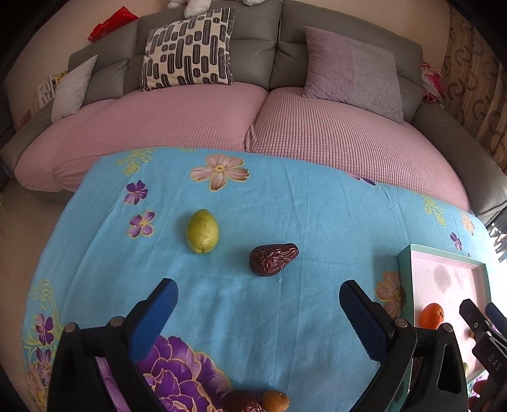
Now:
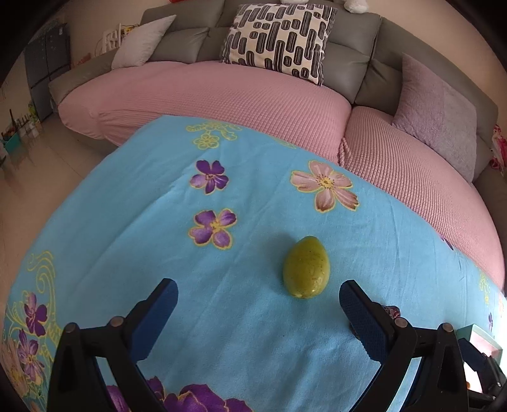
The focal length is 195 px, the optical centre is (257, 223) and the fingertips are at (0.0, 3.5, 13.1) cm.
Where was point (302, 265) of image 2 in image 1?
[192, 228]
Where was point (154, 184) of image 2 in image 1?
[102, 210]
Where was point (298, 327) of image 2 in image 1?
[207, 274]
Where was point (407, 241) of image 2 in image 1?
[304, 190]
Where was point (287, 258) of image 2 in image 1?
[187, 228]
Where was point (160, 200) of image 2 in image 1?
[107, 219]
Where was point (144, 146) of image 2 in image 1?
[92, 186]
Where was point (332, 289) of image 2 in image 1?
[229, 242]
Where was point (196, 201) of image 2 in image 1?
[129, 212]
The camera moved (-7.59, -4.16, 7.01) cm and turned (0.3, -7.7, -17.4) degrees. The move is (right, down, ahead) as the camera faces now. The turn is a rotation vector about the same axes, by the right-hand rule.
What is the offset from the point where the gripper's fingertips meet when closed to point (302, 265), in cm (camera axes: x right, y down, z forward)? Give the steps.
Match in image 1: (192, 228)
Lens distortion: too large to triangulate
Depth ≈ 14.2 cm
Right of the camera ≈ 3.5 cm
Down from the camera ≈ 3.2 cm
From the fingertips = (right, down, depth) − fingertips = (3.5, 3.2, 14.2) − (0.0, 3.5, 13.1) = (3.5, -0.3, 1.1) cm
Between the fingers? maybe
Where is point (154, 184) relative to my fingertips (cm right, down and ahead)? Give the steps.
Match in image 1: (102, 210)
Lens distortion: too large to triangulate
Depth ≈ 18.6 cm
Right of the camera ≈ -11.1 cm
Down from the camera ≈ -4.2 cm
From the fingertips = (right, down, depth) − fingertips = (-11.1, -4.2, 18.6) − (0.0, 3.5, 13.1) = (-11.1, -7.7, 5.5) cm
Between the fingers? no
